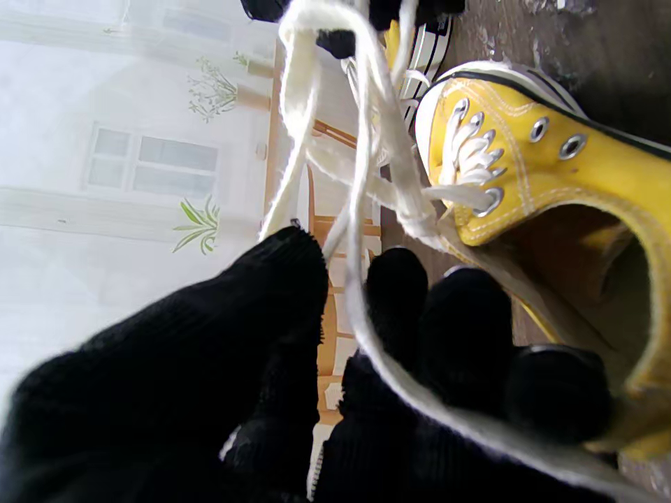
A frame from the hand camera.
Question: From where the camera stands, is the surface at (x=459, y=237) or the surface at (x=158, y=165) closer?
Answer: Between the surface at (x=459, y=237) and the surface at (x=158, y=165), the one closer to the camera is the surface at (x=459, y=237).

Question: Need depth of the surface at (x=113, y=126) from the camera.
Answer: The range from the camera to the surface at (x=113, y=126) is 0.505 m.

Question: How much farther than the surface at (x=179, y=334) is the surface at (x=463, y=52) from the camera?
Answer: The depth offset of the surface at (x=463, y=52) relative to the surface at (x=179, y=334) is 0.244 m.

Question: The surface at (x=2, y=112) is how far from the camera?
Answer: The distance between the lens and the surface at (x=2, y=112) is 0.486 m.

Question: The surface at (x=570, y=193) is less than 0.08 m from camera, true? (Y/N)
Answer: N

